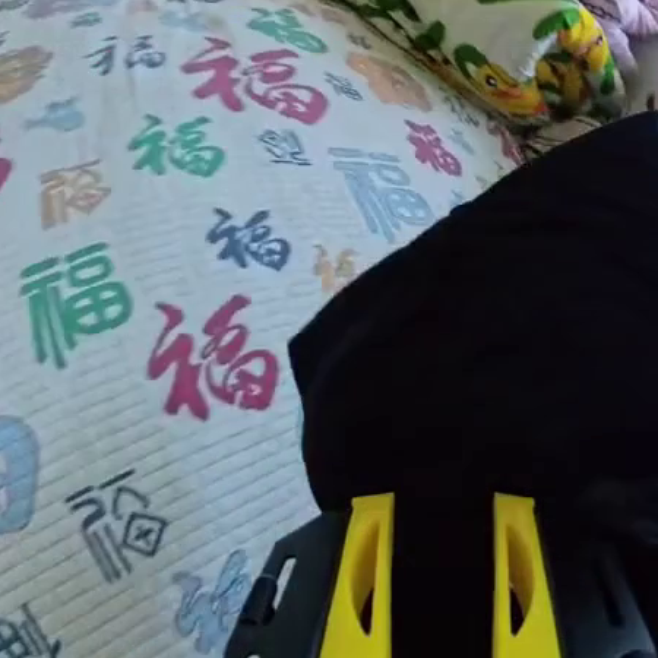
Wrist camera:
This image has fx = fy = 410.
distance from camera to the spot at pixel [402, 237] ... 58.1 cm
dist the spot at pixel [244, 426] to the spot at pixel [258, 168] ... 31.7 cm
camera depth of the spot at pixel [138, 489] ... 30.3 cm
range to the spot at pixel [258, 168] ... 51.2 cm
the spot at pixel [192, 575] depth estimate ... 28.5 cm
